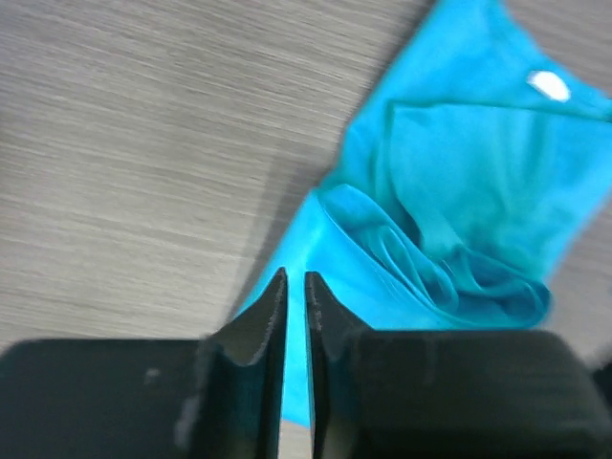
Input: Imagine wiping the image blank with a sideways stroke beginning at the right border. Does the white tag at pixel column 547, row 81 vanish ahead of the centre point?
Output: Yes.
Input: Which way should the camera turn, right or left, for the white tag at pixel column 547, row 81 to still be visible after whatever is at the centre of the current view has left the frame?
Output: Right.
